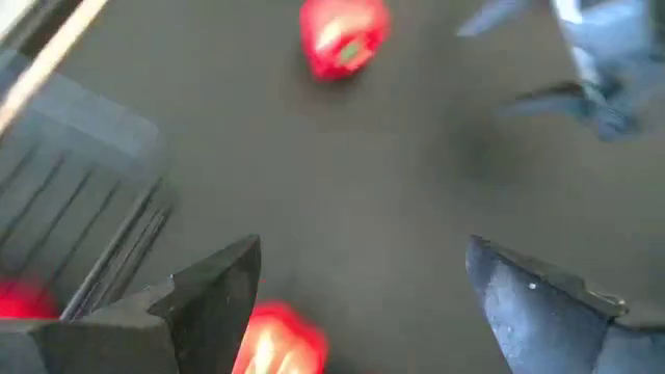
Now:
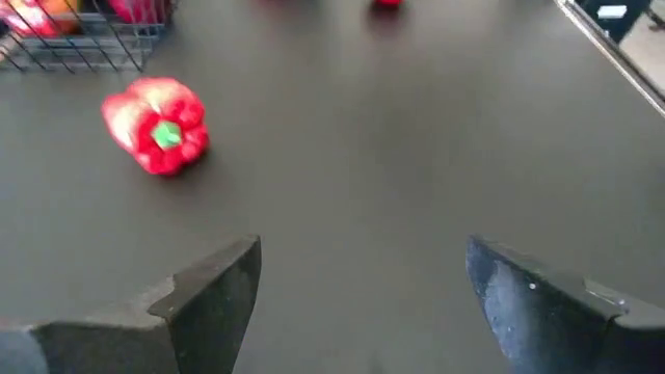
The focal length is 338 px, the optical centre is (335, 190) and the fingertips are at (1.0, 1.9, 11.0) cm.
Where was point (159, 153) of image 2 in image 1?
[337, 63]
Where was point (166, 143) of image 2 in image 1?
[345, 58]
